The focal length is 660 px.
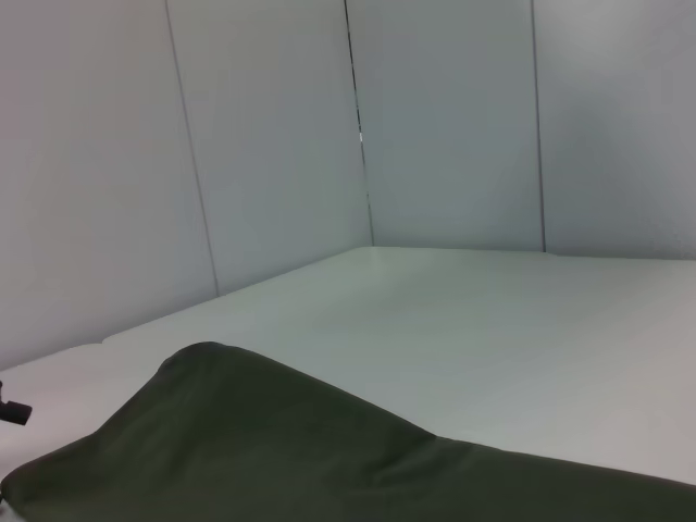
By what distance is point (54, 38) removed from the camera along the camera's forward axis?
0.897m

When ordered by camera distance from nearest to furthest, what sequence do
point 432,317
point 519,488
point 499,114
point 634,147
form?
point 519,488, point 432,317, point 634,147, point 499,114

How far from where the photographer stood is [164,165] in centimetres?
102.9

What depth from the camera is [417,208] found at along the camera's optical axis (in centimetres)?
126.4

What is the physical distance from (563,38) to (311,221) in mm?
544

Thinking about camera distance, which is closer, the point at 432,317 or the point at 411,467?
the point at 411,467

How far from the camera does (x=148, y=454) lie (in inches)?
21.86

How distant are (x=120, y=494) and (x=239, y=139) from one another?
2.427 feet

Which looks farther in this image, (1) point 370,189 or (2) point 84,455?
(1) point 370,189

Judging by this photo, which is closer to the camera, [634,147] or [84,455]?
[84,455]

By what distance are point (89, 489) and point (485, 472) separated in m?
0.298

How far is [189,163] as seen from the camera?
41.76 inches

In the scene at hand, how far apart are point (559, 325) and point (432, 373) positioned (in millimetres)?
181

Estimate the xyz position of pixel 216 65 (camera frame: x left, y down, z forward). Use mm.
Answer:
(224, -324, 1085)

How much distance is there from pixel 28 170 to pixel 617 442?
2.577 ft

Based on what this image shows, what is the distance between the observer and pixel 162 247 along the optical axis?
103.8 centimetres

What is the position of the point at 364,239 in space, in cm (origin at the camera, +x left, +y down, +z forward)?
(-2.3, -4.9, 136.8)

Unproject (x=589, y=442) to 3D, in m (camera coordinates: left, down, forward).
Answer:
(-0.172, 0.130, 0.484)

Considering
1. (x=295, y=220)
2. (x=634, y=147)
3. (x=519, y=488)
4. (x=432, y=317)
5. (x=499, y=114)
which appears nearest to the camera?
(x=519, y=488)

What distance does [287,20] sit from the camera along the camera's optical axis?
3.879ft

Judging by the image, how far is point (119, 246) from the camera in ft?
3.231

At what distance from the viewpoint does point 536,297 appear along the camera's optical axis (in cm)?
85.5

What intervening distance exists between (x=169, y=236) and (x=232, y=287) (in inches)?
5.91
